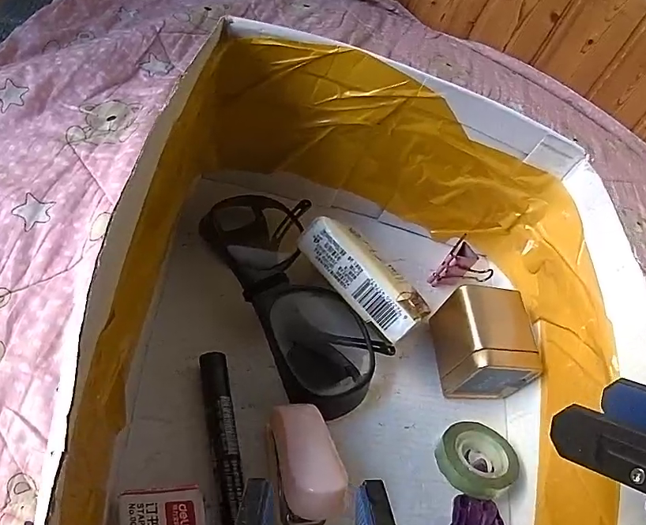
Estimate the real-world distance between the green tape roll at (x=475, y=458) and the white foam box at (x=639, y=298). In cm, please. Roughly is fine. approximately 13 cm
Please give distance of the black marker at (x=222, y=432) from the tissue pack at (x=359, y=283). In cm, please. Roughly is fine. approximately 10 cm
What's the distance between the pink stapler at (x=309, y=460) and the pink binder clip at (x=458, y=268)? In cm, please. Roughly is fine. approximately 17 cm
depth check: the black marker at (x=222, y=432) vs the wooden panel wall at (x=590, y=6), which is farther the wooden panel wall
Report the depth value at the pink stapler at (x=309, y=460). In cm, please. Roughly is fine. approximately 19 cm
